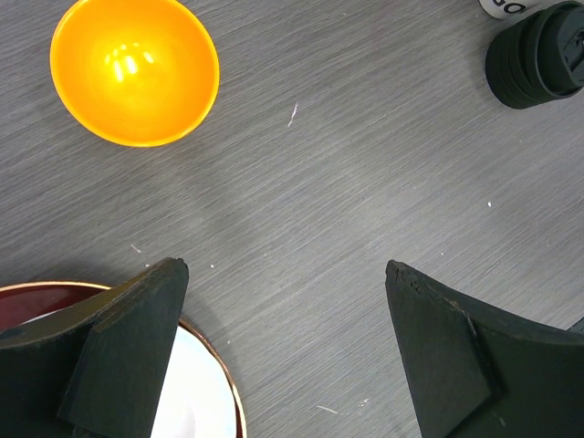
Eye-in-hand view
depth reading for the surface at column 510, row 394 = 7cm.
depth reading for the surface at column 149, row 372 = 11cm.
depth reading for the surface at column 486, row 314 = 9cm.
